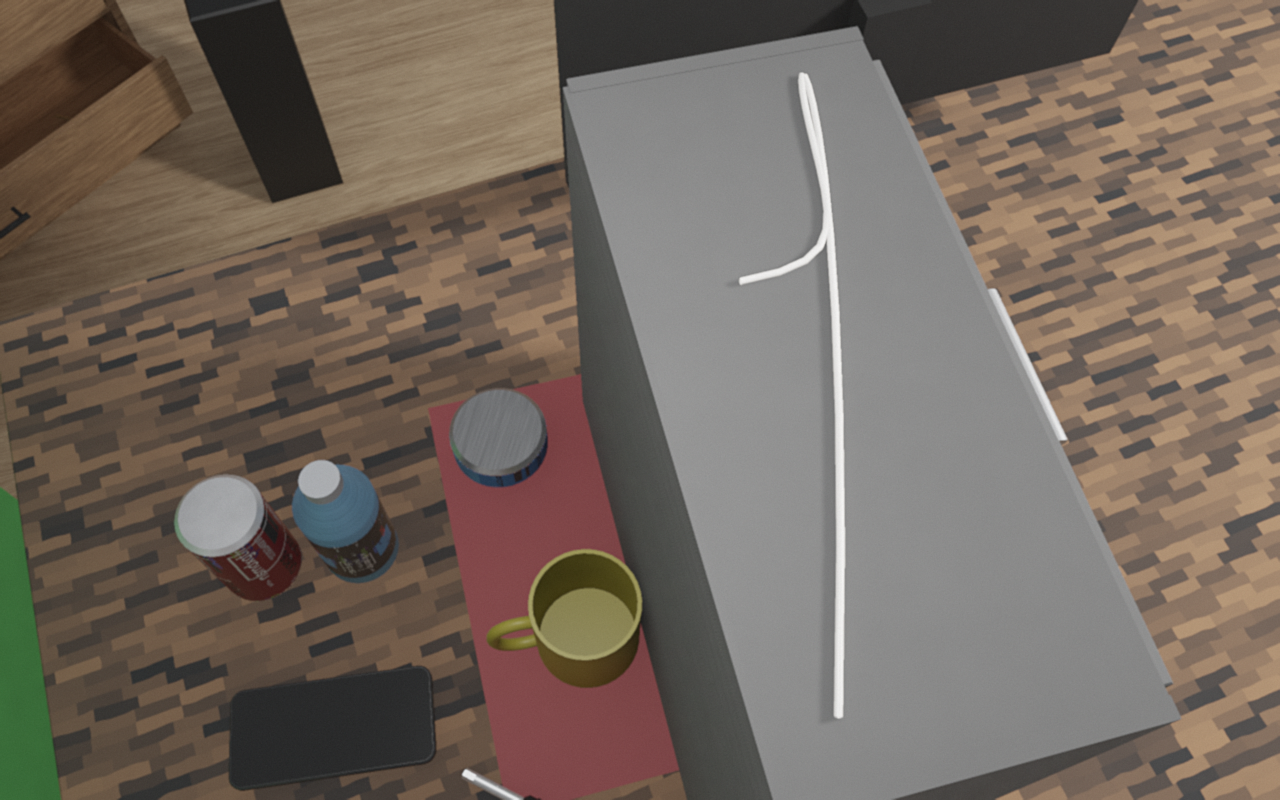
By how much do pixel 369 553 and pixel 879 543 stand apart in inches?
19.43

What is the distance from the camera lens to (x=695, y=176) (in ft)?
2.039

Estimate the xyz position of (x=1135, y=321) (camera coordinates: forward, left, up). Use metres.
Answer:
(1.064, -0.479, 0.076)

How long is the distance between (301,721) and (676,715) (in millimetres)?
305

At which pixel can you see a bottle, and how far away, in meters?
[345, 521], 0.833 meters

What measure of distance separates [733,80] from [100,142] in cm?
163.1

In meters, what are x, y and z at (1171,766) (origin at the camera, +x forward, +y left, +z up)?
(0.875, -0.422, -0.291)

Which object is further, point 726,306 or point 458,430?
point 458,430

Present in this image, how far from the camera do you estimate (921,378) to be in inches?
22.25

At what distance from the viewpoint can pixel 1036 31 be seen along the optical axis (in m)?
0.983

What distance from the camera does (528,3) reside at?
2435mm

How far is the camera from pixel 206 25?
5.801 feet

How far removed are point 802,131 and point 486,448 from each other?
0.434 metres

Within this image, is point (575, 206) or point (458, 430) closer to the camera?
point (575, 206)

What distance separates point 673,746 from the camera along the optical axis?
2.853 feet

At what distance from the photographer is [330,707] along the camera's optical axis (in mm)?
876

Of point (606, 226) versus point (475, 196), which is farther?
point (475, 196)

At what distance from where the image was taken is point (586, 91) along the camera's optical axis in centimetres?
64.9
